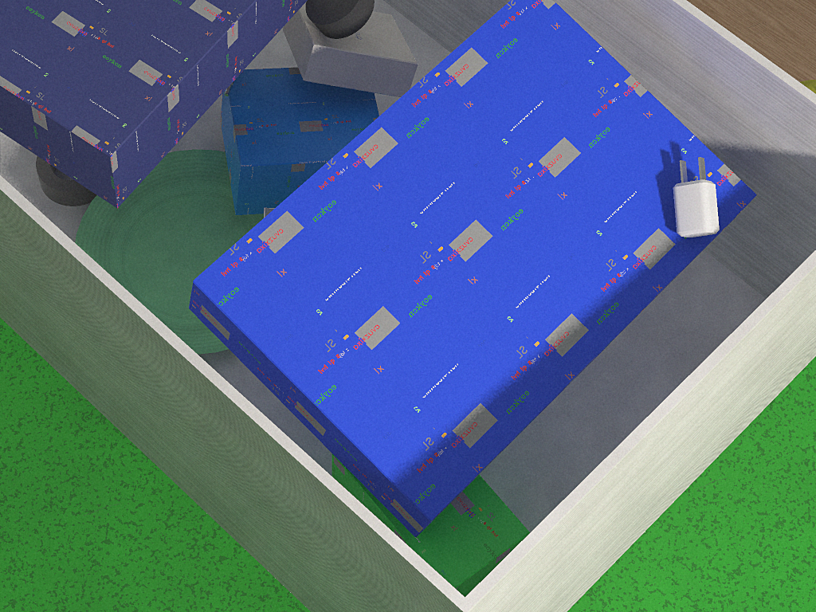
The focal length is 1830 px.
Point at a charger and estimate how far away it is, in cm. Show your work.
Location: (696, 204)
Edge pixels: (674, 199), (716, 195)
Apparent size = √((716 - 674)² + (199 - 195)²) = 42 px
True size ≈ 2.6 cm
Distance from the camera = focal length · true size / apparent size = 1830 · 2.6 / 42 = 113.3 cm
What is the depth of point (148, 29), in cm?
117.5
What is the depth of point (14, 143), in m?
1.355
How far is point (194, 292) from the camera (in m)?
1.110
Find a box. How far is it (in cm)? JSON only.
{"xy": [285, 132], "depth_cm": 128.2}
